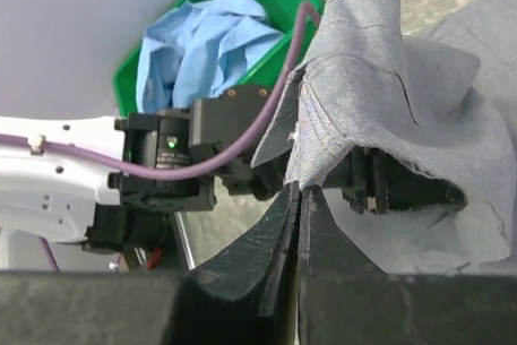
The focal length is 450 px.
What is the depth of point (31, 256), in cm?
87.2
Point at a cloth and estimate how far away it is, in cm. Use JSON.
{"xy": [205, 43], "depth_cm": 61.9}
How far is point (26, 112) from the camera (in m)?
0.775
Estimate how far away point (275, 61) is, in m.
0.564
